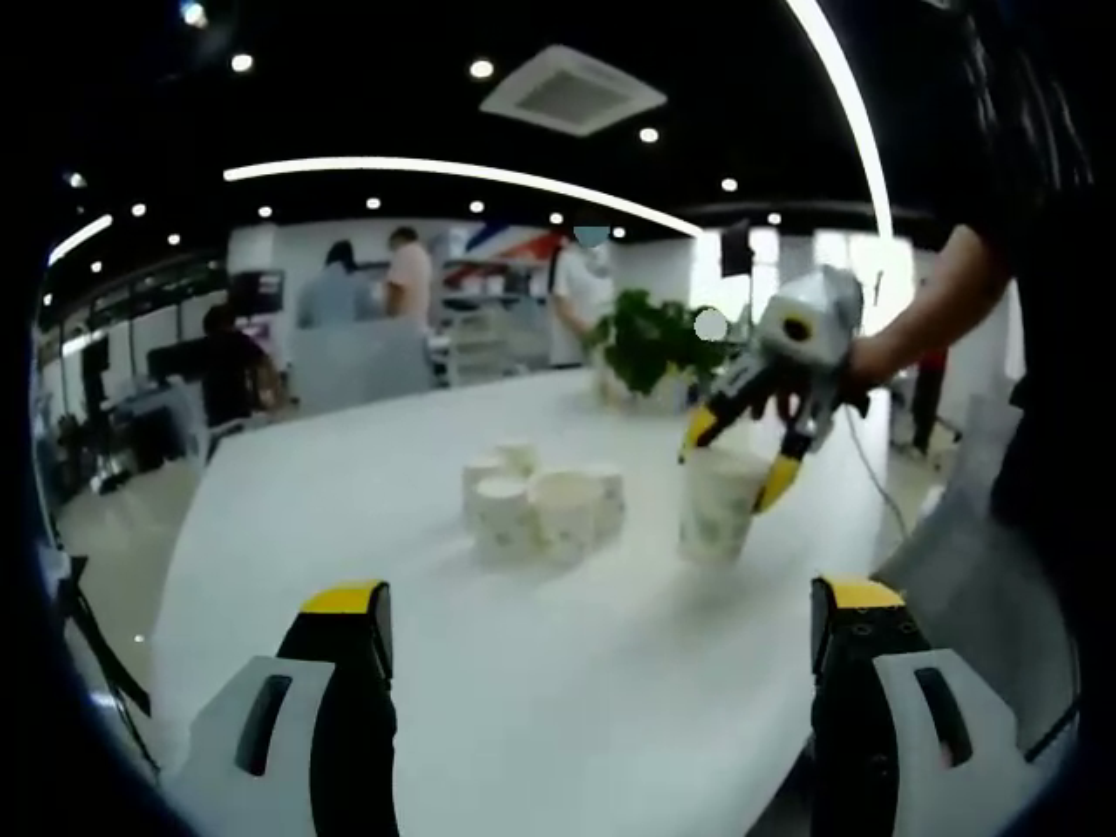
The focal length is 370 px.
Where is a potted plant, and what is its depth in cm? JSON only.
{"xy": [651, 339], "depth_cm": 81.9}
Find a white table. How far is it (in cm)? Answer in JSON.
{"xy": [435, 611], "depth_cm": 30.2}
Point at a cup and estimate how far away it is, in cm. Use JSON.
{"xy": [719, 510], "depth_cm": 24.9}
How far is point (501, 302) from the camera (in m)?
5.04
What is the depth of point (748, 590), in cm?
33.5
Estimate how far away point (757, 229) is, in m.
4.59
